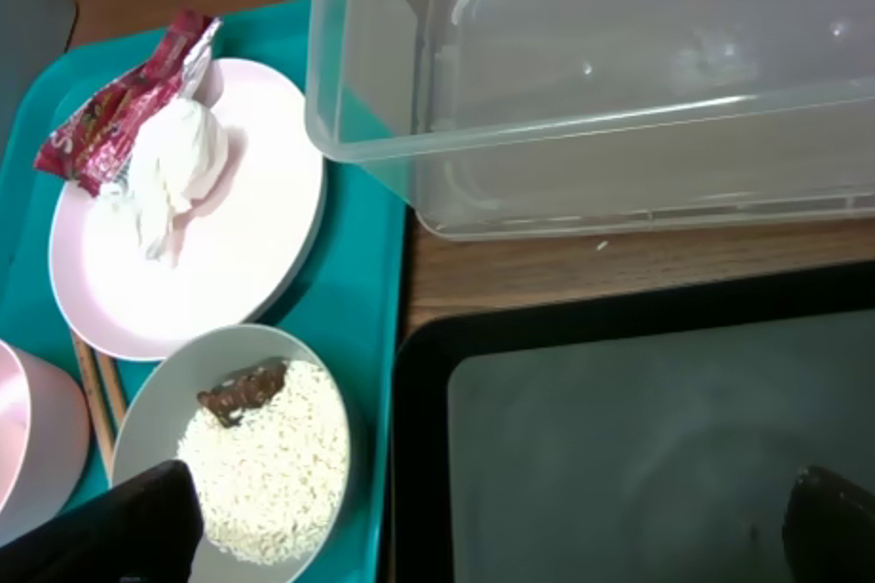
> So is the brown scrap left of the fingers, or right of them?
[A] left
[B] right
A
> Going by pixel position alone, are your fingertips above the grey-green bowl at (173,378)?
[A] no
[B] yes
A
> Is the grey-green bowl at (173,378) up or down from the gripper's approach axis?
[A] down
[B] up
A
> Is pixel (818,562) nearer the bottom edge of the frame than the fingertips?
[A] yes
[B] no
A
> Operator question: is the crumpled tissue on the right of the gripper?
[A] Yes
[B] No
B
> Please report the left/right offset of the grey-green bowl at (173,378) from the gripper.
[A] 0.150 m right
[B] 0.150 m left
B
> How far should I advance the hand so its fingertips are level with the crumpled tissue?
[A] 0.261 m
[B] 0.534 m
A
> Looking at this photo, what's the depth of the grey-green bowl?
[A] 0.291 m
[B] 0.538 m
A
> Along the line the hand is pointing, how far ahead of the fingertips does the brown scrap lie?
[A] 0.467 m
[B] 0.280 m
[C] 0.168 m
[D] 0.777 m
C
